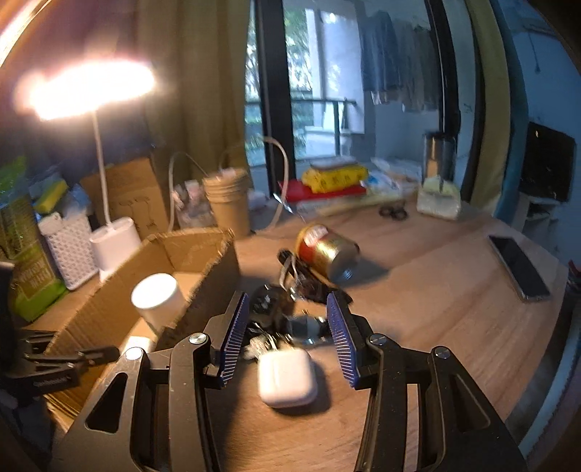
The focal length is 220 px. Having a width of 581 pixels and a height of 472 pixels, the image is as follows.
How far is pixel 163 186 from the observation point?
0.34m

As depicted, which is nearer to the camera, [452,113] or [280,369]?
[280,369]

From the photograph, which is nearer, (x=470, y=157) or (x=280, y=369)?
(x=280, y=369)

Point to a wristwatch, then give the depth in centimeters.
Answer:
(309, 327), 20.5 centimeters

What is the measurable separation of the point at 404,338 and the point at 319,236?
0.502ft

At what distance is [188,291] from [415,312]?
276mm

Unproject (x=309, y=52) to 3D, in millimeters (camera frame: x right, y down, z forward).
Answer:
(254, -2142, 1935)

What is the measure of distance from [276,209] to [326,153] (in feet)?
6.95

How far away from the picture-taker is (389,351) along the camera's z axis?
0.07m

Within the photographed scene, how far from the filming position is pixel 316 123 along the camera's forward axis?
231.9 cm

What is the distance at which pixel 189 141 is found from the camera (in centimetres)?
42.4

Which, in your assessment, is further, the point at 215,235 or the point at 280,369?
the point at 215,235

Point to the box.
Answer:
(203, 261)

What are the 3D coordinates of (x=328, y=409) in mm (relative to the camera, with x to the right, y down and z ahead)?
(32, 134, 136)

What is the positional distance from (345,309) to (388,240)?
0.917 feet

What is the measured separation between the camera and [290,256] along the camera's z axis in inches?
11.21

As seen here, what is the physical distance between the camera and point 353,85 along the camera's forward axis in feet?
6.14

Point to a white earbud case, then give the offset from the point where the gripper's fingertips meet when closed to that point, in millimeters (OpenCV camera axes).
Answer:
[287, 376], offset (-1, 70, 20)

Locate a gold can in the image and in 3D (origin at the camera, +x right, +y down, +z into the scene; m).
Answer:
(327,251), at (0.045, 0.015, 0.250)

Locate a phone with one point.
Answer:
[519,269]

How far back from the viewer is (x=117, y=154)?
349mm

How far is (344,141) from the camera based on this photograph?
84.82 inches
